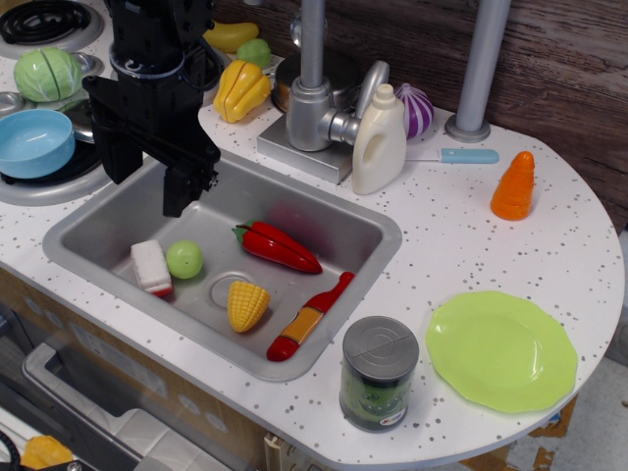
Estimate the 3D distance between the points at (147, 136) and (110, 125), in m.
0.025
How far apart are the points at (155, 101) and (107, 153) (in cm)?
7.2
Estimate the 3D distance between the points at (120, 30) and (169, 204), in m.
0.114
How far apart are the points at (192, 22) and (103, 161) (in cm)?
12.8
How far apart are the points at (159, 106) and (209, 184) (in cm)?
5.5
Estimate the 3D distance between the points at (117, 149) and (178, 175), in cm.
6.2
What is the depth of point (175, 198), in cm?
37.5
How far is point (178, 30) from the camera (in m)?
0.306
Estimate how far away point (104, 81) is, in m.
0.373
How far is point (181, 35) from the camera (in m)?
0.309
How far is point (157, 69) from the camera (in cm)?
31.8
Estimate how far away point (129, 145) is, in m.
0.401
